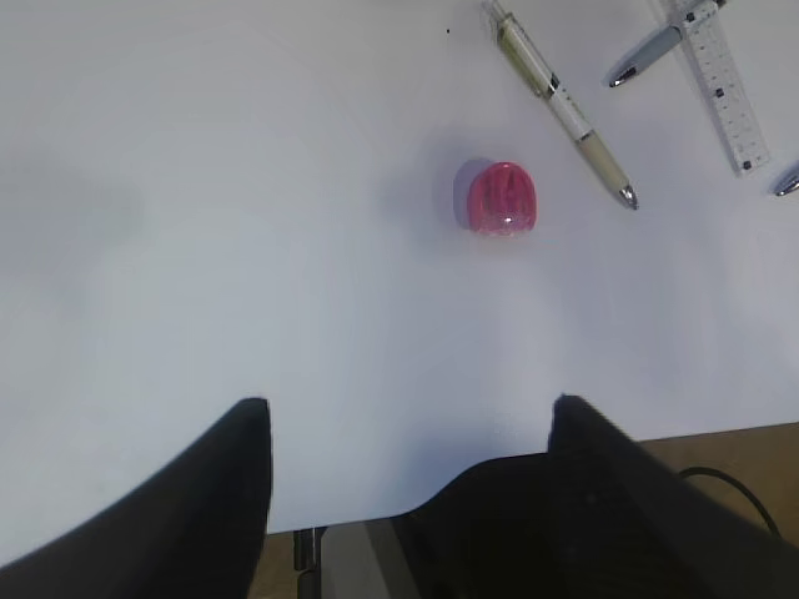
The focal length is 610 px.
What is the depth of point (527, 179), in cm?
35.0
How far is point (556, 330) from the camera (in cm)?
36.8
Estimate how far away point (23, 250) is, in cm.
31.1
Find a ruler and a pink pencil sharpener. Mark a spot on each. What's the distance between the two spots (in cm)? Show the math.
Ruler: pixel (714, 69), depth: about 38.9 cm
Pink pencil sharpener: pixel (503, 192), depth: about 34.7 cm
Gap across the image: about 16.2 cm
Depth gap = 38.9 - 34.7 = 4.2 cm
Total distance = sqrt(gap across the image^2 + depth gap^2) = sqrt(16.2^2 + 4.2^2) = 16.7 cm
